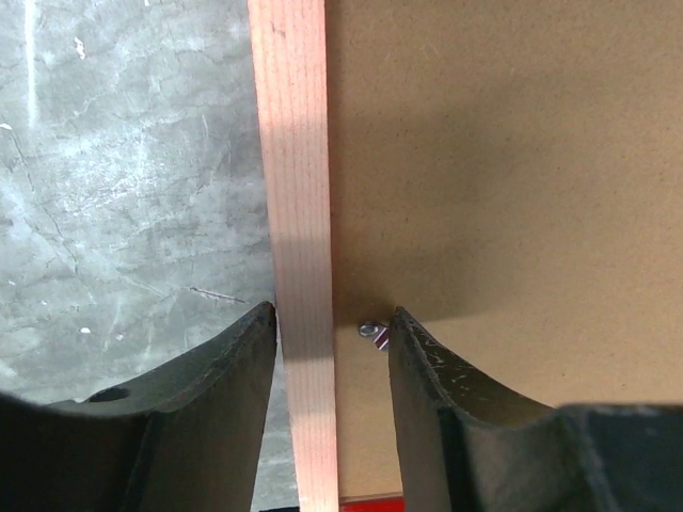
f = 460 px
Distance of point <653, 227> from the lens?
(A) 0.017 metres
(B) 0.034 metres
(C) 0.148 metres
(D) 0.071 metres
C
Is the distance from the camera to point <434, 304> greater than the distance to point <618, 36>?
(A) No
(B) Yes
B
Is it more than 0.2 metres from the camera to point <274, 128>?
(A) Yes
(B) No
B
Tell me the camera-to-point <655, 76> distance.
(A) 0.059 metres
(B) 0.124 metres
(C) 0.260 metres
B
